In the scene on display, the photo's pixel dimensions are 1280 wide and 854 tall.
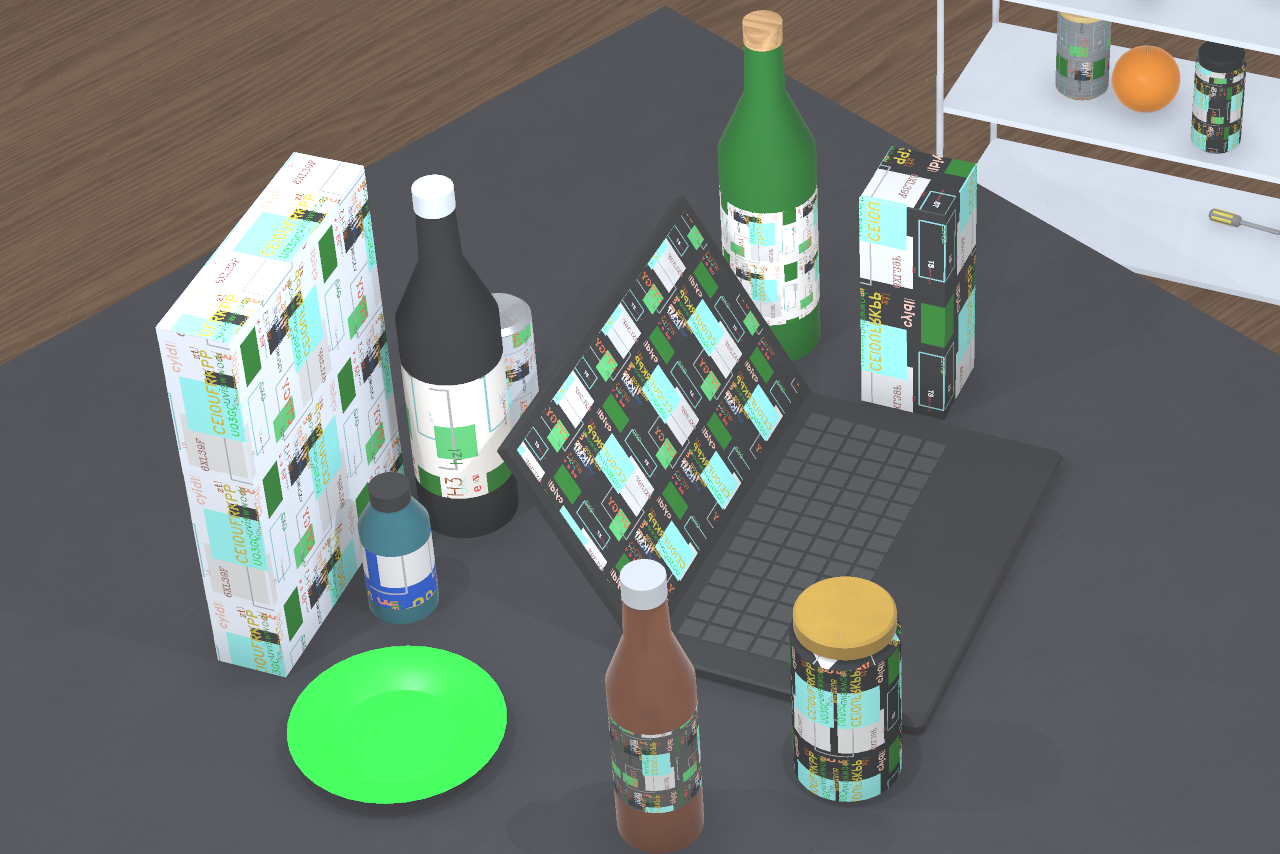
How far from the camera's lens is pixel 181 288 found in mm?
2792

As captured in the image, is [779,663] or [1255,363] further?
[1255,363]

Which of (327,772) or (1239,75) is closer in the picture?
(327,772)

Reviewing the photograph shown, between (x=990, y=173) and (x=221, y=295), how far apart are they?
225.7 cm

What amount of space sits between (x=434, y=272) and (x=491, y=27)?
7.775 ft

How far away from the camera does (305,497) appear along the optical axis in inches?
94.42

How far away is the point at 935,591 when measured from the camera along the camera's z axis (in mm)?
2448

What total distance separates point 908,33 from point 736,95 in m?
1.739

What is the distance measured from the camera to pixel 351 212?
2372mm

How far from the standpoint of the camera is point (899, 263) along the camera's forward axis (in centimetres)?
253.0

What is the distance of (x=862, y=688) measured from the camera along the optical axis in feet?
7.325

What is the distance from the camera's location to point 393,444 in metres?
2.531

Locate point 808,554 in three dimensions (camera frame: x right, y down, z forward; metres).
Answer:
(0.125, 0.094, 2.485)

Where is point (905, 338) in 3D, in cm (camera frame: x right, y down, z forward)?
(20.4, -6.8, 257.5)

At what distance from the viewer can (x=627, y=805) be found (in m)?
2.264

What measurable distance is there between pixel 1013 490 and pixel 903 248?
0.657ft

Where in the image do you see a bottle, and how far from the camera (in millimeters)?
(397, 552), 2423 millimeters

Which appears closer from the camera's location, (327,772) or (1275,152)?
(327,772)
